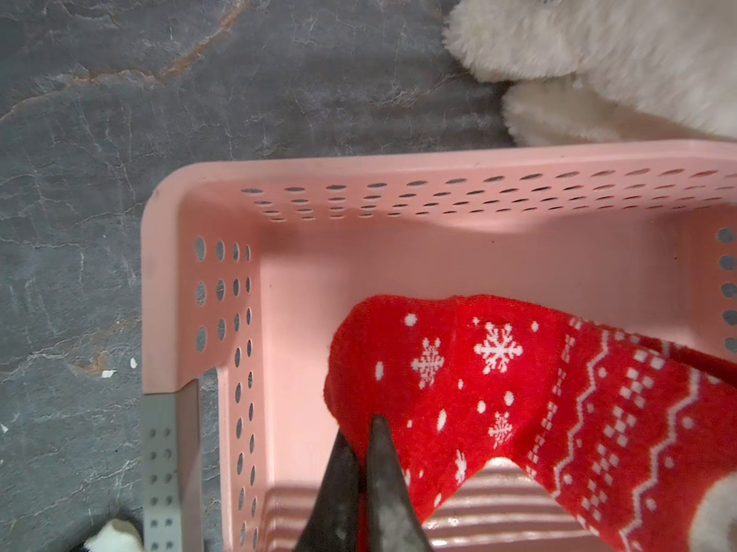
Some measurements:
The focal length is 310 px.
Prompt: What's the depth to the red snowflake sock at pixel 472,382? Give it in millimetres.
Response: 124

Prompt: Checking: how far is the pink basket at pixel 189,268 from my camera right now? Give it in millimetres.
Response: 100

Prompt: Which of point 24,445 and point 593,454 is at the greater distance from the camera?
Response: point 24,445

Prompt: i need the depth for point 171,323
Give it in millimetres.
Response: 93

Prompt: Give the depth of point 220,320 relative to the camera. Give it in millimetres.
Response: 124

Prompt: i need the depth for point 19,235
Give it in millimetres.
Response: 165

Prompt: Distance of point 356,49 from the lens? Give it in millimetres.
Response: 178

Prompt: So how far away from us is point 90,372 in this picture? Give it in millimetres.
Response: 169

